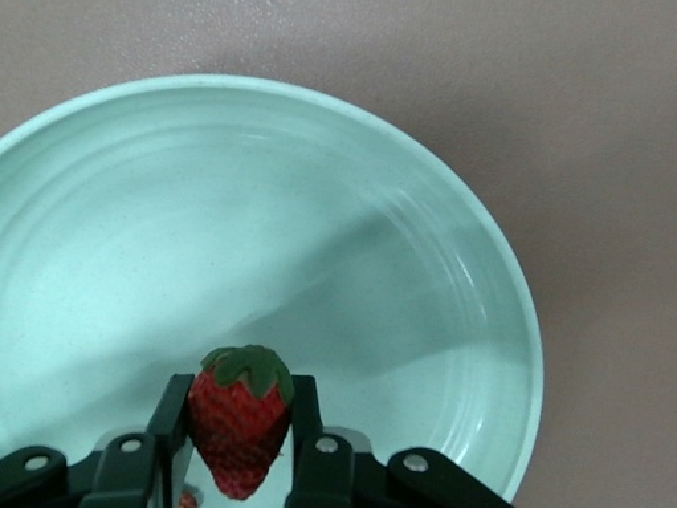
- the depth at the pale mint-green plate? Use a full sentence.
- The pale mint-green plate lies at roughly 162 mm from the camera.
- What's the distance to the strawberry seen at (240, 394) from the camera position? Use a full sentence.
- Along the camera's viewing axis, the strawberry seen at (240, 394) is 133 mm out.
- Before I go further, how long is the strawberry seen at (240, 394)? Use a full sentence.
- From one end to the other, the strawberry seen at (240, 394) is roughly 41 mm.
